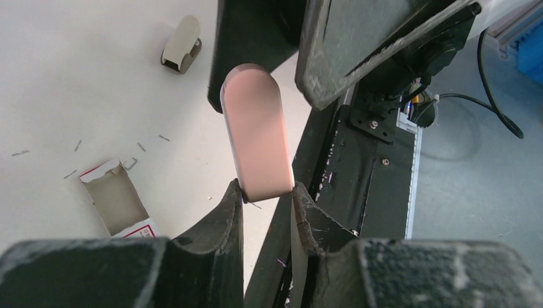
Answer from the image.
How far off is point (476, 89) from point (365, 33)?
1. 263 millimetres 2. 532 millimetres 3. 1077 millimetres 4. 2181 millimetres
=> 2
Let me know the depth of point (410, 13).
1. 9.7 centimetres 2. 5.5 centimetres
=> 1
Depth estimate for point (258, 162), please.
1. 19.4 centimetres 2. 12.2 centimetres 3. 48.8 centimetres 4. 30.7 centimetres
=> 2
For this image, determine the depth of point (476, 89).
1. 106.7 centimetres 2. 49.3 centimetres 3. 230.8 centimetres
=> 2
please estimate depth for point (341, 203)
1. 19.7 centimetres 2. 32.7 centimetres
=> 2
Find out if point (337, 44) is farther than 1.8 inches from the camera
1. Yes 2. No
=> 1
